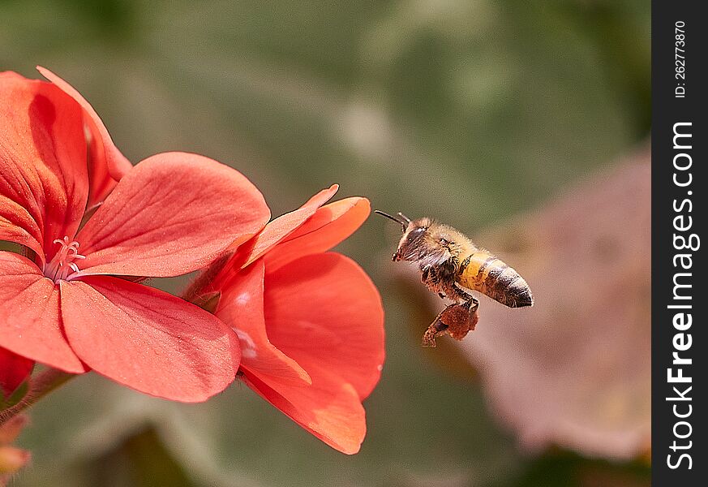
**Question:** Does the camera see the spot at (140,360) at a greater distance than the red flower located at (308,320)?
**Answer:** No.

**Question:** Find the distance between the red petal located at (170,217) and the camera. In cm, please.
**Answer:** About 12 cm.

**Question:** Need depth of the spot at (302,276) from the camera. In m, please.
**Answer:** About 0.13 m.

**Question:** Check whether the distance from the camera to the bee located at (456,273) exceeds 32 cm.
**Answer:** No.

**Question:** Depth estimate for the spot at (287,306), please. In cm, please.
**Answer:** About 13 cm.

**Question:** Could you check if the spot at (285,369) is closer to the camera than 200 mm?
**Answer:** Yes.

